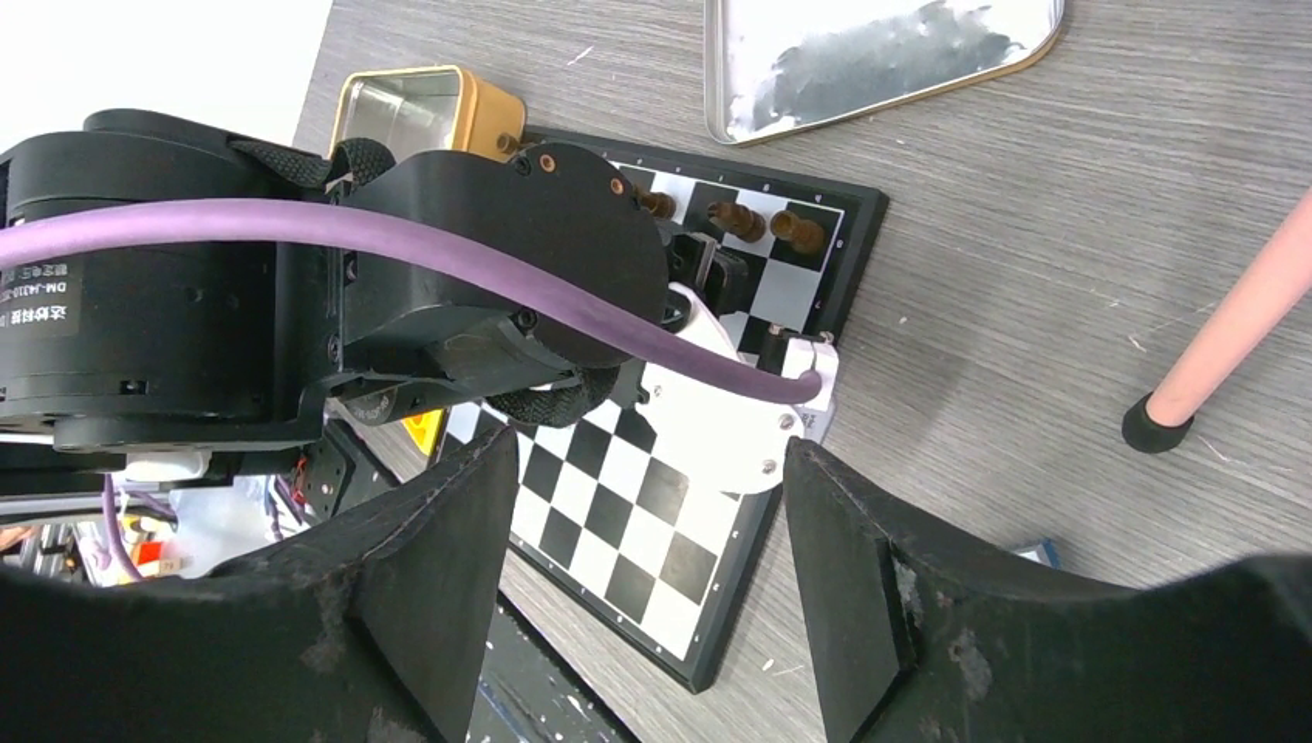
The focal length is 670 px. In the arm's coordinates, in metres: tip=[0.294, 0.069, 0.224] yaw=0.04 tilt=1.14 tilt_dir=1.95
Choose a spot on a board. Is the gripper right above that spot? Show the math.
Board: pixel (644, 540)
Spot straight below the gripper: (914, 460)
Offset right in the image ≈ -0.153 m
Offset up in the image ≈ -0.046 m
Image right, in the arm's axes = (cos(yaw), sin(yaw)) = (cos(0.04), sin(0.04)) = (0.999, 0.040)
Image up, in the arm's axes = (-sin(yaw), cos(yaw)) = (-0.040, 0.999)
Move = offset right × image right + offset up × image up = -0.153 × (0.999, 0.040) + (-0.046) × (-0.040, 0.999) = (-0.151, -0.052) m
Target = tip + move = (0.294, 0.069) + (-0.151, -0.052) = (0.143, 0.017) m
Distance to move = √((-0.151)² + (-0.052)²) = 0.160 m
Lined up (within 0.02 m)? 0.160 ≥ 0.02, so no
